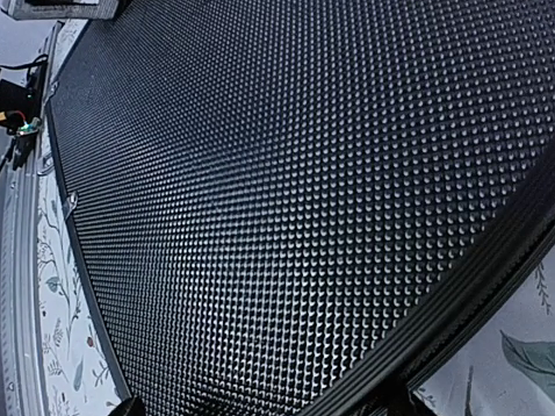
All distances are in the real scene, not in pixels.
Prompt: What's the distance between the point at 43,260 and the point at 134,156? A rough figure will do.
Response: 26 cm.

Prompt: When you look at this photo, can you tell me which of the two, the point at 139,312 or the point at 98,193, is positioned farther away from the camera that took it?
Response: The point at 98,193.

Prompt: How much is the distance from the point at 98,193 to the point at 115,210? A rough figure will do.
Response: 2 cm.

